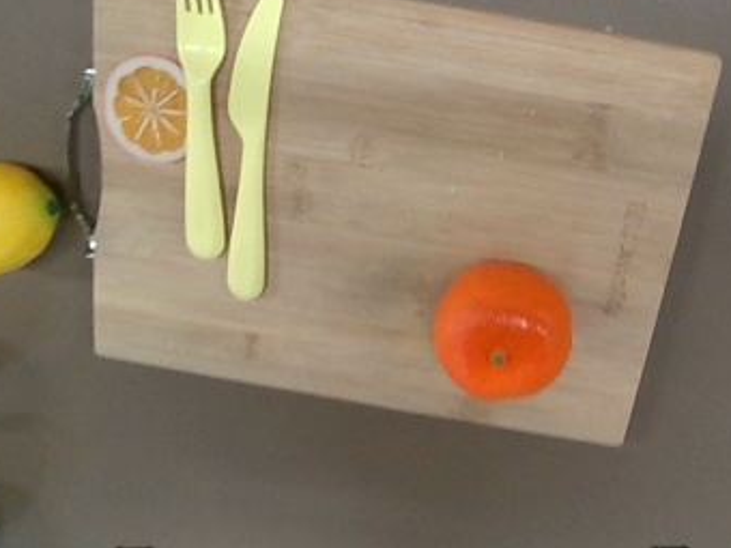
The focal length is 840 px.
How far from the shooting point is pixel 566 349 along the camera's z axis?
1.427ft

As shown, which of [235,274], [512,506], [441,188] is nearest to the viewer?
[441,188]

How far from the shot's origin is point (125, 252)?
1.660 ft

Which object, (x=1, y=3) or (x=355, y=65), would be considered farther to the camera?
(x=1, y=3)

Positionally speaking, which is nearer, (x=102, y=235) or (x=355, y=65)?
(x=355, y=65)

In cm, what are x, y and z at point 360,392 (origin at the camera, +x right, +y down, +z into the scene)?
(-0.2, 7.2, 51.9)

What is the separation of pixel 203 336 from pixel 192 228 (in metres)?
0.072

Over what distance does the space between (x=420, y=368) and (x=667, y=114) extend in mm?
206

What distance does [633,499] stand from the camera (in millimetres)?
525

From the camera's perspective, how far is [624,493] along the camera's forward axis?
524mm

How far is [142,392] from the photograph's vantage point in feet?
1.814

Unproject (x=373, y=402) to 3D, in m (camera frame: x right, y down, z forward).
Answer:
(0.006, 0.079, 0.521)

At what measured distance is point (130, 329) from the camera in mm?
527

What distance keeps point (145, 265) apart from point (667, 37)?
0.323 m

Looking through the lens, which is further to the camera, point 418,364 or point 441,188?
point 418,364

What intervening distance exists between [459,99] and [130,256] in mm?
215

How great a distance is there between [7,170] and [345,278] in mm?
194

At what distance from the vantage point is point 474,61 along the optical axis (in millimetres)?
431

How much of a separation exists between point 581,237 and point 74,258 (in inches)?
11.94

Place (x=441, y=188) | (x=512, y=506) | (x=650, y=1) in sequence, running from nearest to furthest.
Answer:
(x=650, y=1), (x=441, y=188), (x=512, y=506)

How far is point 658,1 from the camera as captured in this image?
0.413 metres

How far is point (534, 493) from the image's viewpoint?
534 mm

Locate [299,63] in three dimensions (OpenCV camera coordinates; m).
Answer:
(-0.034, -0.113, 0.448)
